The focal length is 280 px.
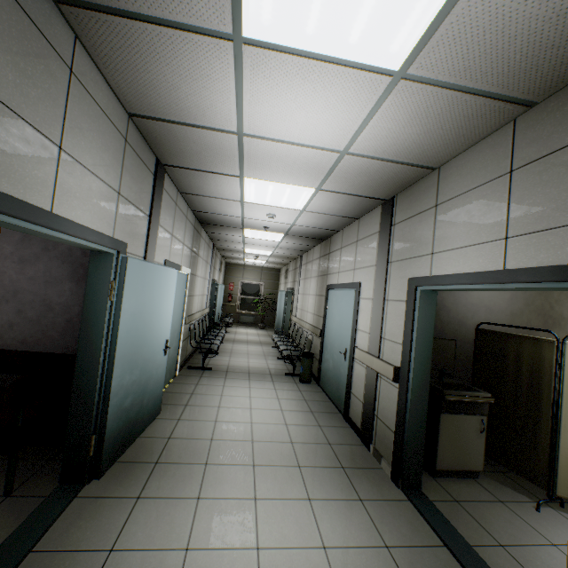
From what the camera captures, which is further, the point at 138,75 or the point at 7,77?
the point at 138,75

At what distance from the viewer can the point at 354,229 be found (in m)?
5.06

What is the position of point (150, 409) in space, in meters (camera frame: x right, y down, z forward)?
(-1.68, 1.58, 3.58)

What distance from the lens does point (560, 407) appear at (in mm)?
2877

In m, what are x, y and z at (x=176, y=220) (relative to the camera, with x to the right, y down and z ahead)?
(-1.71, -1.01, 4.51)

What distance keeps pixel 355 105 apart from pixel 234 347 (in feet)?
27.0

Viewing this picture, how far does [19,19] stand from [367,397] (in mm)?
4402

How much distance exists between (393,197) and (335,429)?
11.0 ft

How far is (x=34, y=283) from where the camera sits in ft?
10.4

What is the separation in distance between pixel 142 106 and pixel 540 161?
2.97 meters

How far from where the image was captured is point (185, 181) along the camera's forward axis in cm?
398

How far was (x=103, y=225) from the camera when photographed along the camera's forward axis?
7.63 ft

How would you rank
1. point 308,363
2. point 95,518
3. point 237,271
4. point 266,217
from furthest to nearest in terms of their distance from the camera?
1. point 237,271
2. point 308,363
3. point 266,217
4. point 95,518

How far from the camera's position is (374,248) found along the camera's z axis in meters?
4.15

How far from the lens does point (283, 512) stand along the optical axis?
2.44 meters

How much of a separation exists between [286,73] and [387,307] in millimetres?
2747

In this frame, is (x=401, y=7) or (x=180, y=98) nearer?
(x=401, y=7)

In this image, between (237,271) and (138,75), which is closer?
(138,75)

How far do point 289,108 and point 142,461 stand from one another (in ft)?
11.8

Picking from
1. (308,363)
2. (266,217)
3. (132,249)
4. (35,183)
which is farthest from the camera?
(308,363)

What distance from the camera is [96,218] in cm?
221

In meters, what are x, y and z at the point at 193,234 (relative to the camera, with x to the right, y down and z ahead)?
(-1.90, -1.03, 5.94)

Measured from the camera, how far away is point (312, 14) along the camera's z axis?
1.45 metres
